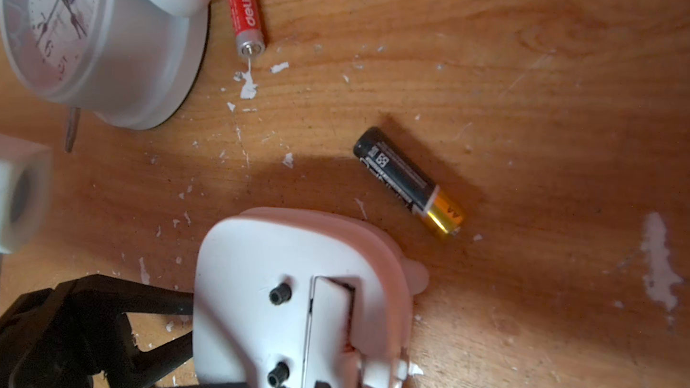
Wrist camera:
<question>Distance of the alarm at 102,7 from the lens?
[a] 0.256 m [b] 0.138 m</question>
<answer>[b]</answer>
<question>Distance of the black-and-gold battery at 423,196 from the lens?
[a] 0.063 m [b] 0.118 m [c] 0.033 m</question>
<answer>[b]</answer>
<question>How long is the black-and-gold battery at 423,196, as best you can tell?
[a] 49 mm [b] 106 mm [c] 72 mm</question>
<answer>[a]</answer>
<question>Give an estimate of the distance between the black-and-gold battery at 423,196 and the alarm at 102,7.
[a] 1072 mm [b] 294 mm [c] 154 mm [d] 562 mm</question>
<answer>[c]</answer>
